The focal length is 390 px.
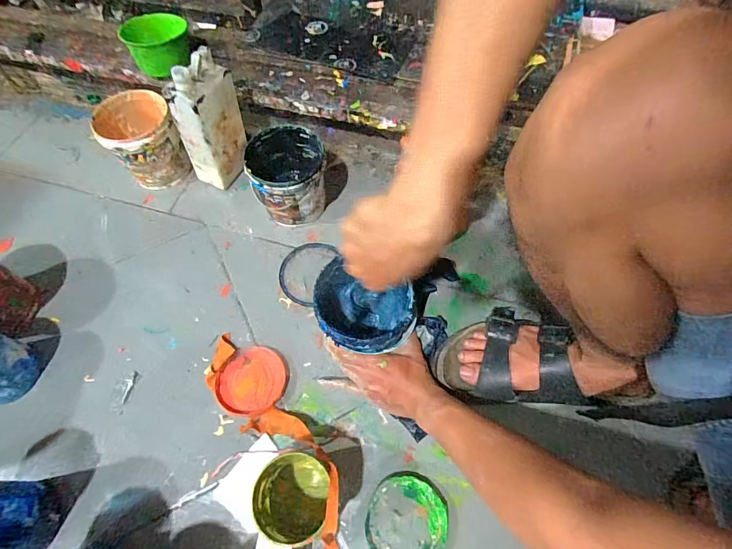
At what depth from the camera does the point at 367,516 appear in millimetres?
488

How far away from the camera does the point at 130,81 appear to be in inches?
29.17

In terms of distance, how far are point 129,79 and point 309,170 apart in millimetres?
392

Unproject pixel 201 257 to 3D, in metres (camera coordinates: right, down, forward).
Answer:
(-0.280, -0.029, 0.662)

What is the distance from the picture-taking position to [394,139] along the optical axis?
734mm

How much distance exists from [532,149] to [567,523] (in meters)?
0.260

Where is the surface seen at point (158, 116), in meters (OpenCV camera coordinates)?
(-0.374, -0.284, 0.699)

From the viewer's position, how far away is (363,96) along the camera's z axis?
0.676m

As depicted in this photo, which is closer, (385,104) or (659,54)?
(659,54)

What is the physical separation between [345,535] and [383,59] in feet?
2.447

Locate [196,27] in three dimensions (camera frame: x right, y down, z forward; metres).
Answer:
(-0.353, -0.514, 0.811)

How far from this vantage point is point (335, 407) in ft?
1.803

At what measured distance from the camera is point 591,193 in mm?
208

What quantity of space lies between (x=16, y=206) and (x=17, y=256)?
12.1 cm

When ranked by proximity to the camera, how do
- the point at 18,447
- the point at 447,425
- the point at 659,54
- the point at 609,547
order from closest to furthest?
the point at 659,54 < the point at 609,547 < the point at 447,425 < the point at 18,447

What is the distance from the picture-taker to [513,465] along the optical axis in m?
0.335

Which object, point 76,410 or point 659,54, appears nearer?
point 659,54

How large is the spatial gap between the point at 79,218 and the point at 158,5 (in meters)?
0.519

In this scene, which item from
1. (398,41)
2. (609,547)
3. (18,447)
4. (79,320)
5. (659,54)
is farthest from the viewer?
(398,41)

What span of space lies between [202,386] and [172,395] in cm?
4.3

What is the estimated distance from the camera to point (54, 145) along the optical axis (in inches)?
30.84

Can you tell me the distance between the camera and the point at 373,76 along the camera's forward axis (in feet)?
2.277

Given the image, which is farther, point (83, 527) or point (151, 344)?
point (151, 344)
